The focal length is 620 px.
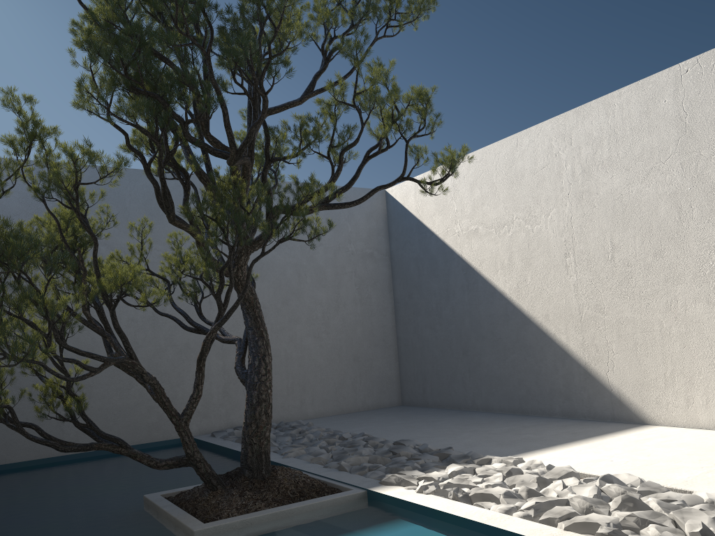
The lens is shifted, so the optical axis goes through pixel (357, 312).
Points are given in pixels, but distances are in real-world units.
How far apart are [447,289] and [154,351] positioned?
10.6ft

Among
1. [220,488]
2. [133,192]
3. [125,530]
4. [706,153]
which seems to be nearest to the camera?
[125,530]

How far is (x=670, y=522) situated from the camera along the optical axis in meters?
2.50

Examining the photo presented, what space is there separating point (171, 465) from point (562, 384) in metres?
3.70

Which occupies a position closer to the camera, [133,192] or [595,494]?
[595,494]

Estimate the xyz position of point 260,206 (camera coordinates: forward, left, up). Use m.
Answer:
(3.97, 0.63, 0.68)

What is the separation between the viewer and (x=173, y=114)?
9.00 ft

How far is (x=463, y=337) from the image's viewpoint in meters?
6.78

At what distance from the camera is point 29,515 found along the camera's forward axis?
12.2 feet

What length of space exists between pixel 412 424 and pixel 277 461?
1.80 meters

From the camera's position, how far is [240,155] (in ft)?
9.44

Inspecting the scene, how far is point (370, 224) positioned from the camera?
7.74 meters

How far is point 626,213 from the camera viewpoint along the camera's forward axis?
507cm

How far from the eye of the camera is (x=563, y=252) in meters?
5.61

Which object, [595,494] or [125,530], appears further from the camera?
[125,530]

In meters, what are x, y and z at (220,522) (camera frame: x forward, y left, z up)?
(3.10, 0.69, -1.05)

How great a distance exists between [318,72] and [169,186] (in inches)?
135

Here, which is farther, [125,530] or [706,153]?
[706,153]

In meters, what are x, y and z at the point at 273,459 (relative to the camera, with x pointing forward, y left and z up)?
(4.69, 0.64, -1.11)

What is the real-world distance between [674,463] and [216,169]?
3059 millimetres

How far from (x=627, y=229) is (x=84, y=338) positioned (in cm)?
497

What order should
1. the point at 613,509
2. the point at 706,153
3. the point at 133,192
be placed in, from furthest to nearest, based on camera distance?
the point at 133,192 > the point at 706,153 > the point at 613,509

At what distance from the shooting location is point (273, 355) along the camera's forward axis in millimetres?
6897
